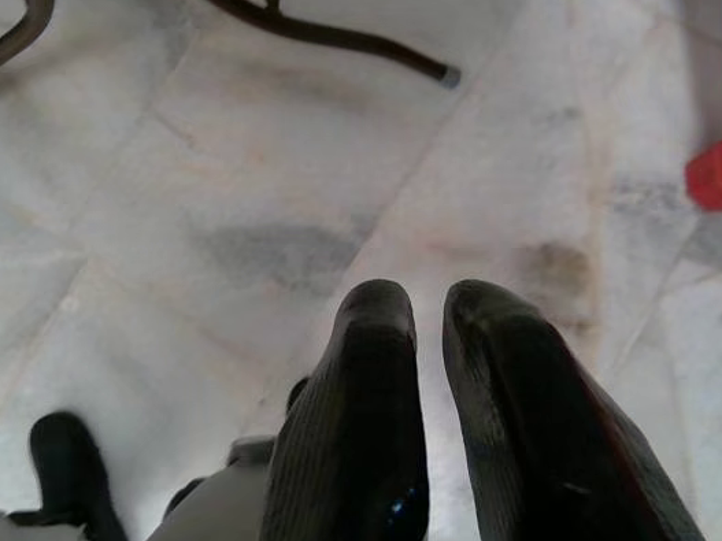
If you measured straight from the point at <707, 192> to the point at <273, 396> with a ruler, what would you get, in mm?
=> 576 mm
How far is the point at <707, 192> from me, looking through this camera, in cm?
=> 67.0 cm
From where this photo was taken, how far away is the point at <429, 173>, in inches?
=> 27.0 in
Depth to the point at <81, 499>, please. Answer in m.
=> 0.601 m
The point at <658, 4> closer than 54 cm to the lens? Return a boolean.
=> false
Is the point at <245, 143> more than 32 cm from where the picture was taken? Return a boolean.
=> true
